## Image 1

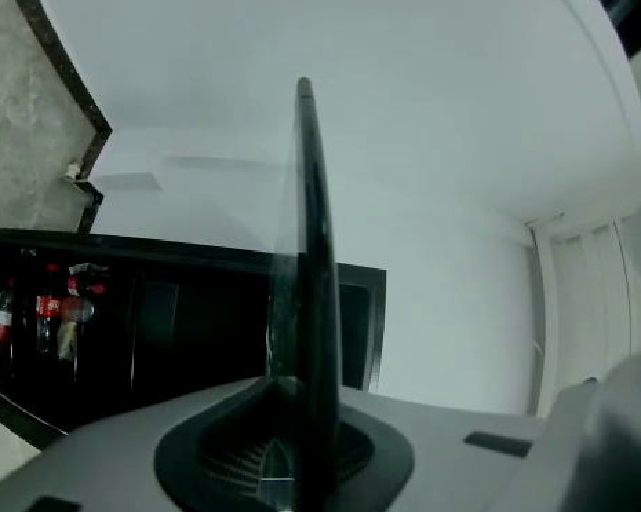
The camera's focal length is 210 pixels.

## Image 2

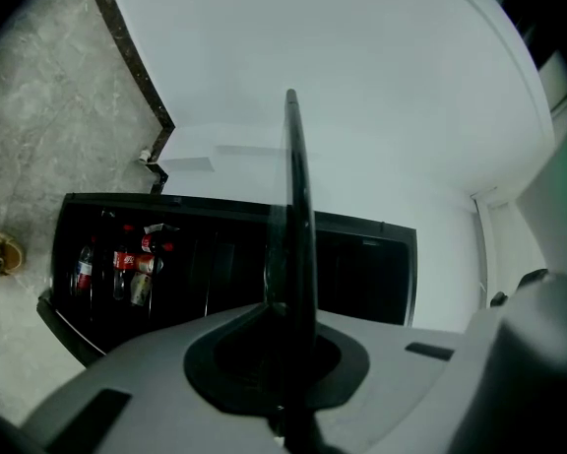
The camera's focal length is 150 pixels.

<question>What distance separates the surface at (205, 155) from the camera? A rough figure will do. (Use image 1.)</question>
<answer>~69 cm.</answer>
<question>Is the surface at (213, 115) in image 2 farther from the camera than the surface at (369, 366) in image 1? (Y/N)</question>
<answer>Y.</answer>
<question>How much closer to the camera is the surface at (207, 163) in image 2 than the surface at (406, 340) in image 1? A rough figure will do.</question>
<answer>11 cm.</answer>
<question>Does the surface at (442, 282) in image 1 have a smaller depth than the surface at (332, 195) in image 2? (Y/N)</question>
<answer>N.</answer>
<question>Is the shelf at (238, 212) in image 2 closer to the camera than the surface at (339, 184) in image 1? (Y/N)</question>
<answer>Y.</answer>
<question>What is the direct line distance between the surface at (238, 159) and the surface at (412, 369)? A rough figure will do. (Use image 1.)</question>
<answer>~108 cm.</answer>
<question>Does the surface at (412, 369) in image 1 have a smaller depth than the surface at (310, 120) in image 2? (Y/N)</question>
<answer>N.</answer>
